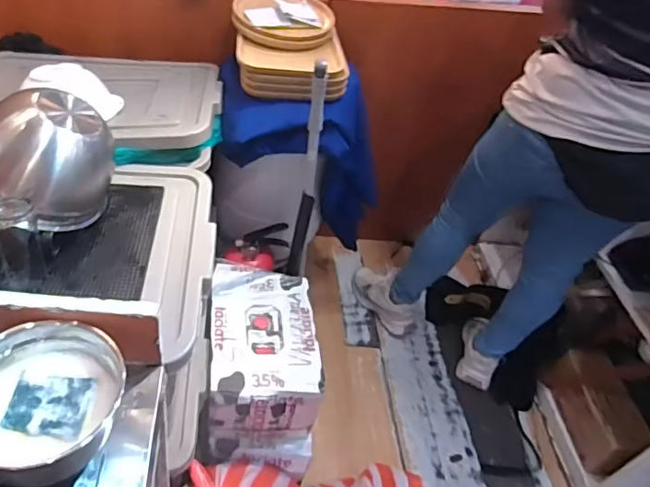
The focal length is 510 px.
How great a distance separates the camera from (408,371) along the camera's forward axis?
1720mm

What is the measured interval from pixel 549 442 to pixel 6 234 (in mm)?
1515

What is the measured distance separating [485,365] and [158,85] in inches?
48.93

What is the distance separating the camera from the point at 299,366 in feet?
3.716

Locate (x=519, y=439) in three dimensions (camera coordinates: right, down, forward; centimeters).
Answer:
(51.2, 52.9, 161.3)

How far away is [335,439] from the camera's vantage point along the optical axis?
152.5 centimetres

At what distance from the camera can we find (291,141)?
111.5 cm

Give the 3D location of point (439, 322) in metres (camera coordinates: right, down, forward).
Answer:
(0.354, 0.251, 1.837)

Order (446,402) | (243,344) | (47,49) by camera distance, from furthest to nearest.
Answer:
(446,402)
(47,49)
(243,344)

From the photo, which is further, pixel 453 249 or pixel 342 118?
pixel 453 249

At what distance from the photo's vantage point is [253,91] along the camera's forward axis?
1.130m

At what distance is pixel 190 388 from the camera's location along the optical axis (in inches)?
42.39

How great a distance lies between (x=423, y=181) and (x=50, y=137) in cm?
121.7

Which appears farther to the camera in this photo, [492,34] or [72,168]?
[492,34]

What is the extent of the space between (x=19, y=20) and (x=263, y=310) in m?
1.046

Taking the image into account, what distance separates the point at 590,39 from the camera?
97.8cm

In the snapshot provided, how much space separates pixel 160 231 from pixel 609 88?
835mm

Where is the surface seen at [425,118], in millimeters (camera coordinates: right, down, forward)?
(291, -389, 1618)

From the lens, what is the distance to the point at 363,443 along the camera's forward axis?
1507mm

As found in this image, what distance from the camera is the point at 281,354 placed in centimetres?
114.5

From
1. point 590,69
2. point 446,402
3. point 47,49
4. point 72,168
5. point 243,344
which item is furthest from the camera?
point 446,402

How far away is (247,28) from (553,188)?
2.438 feet

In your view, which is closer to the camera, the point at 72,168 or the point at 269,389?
the point at 72,168
